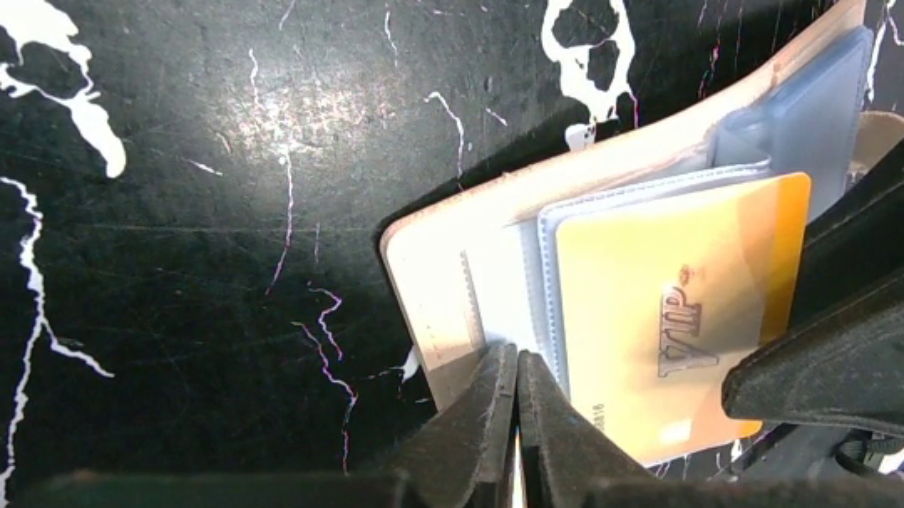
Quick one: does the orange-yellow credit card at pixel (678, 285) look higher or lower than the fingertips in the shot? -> Higher.
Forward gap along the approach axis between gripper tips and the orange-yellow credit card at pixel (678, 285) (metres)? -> Approx. 0.01 metres.
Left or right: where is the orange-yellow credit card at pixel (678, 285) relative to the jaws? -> Right.
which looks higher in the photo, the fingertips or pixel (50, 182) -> Pixel (50, 182).
